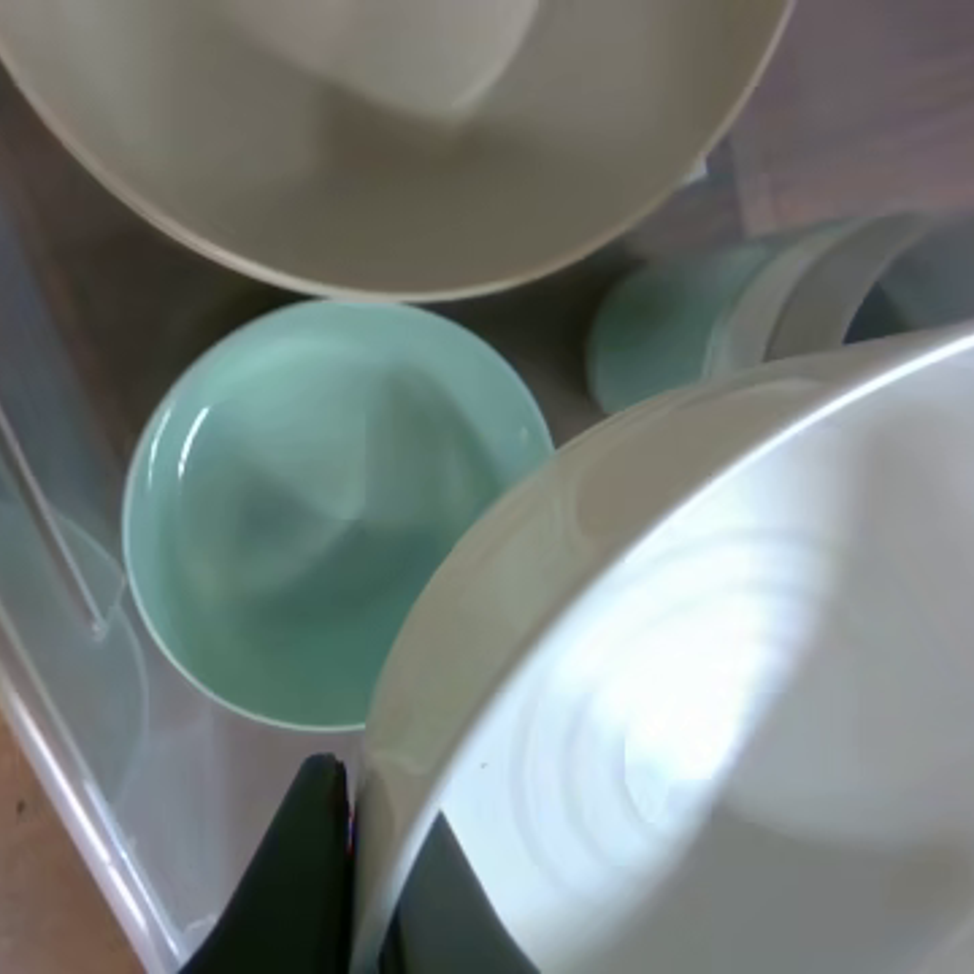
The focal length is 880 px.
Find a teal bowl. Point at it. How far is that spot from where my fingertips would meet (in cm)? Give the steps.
Where the fingertips would meet: pixel (360, 800), depth ≈ 9.5 cm
Teal bowl: pixel (344, 434), depth ≈ 28.2 cm
Ahead = object depth - fingertip depth = 28.2 - 9.5 = 18.7 cm
Right of the fingertips ≈ -0.7 cm
Down from the fingertips ≈ -5.1 cm
Total distance = √(ahead² + right² + down²) = √(18.7² + (-0.7)² + (-5.1)²) = 19.4 cm
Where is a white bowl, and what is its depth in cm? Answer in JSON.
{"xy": [380, 147], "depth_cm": 24.6}
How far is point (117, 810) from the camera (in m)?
0.302
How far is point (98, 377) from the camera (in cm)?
26.7
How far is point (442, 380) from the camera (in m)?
0.275
